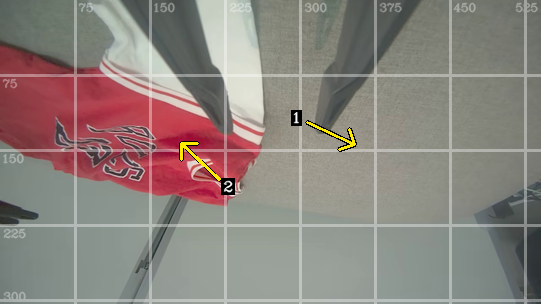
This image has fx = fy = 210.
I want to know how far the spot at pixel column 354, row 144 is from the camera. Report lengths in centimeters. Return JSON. {"answer_cm": 21.4}
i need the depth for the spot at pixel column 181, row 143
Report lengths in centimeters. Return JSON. {"answer_cm": 22.1}
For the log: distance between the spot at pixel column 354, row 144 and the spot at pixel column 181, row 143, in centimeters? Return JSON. {"answer_cm": 18.0}
